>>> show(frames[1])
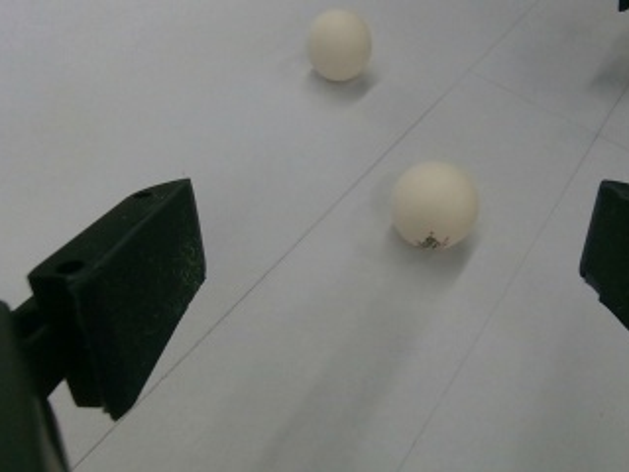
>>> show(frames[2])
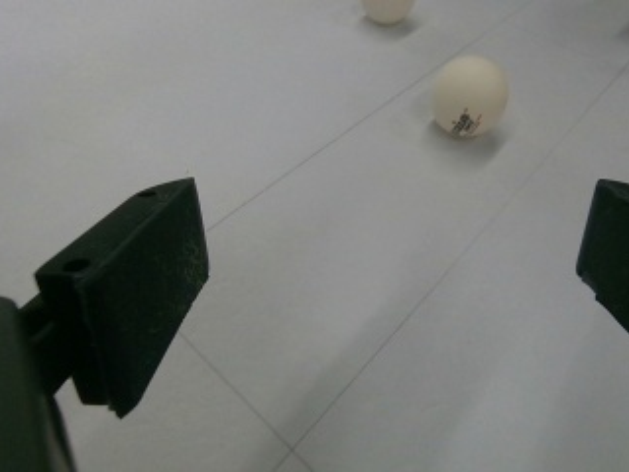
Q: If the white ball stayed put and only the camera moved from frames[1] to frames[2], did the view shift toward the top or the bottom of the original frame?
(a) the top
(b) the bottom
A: (b) the bottom
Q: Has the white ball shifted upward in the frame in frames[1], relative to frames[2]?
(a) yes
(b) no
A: (b) no
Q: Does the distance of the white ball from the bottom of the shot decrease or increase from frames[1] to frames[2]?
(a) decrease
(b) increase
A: (b) increase
